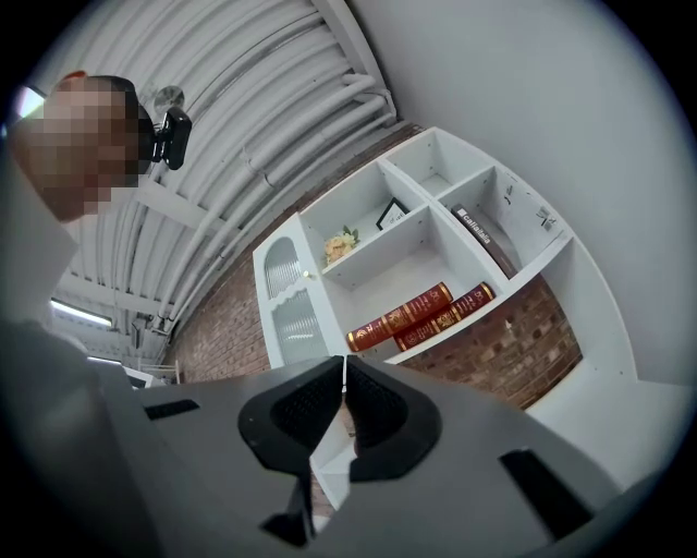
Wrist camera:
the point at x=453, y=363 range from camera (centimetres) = 52
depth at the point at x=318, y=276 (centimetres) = 50
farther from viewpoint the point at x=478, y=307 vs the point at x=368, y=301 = point at x=368, y=301
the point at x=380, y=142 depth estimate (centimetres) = 104
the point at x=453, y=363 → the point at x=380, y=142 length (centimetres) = 147
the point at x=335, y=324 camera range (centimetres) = 43
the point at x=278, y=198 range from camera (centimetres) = 116
